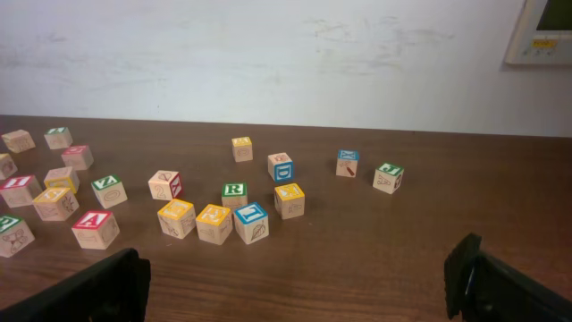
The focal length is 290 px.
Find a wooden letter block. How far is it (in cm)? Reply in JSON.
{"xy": [96, 228], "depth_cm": 31.6}
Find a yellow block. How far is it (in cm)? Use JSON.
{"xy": [213, 214], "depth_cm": 33.4}
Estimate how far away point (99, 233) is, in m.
0.32
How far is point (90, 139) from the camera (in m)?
0.58
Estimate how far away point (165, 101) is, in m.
0.65
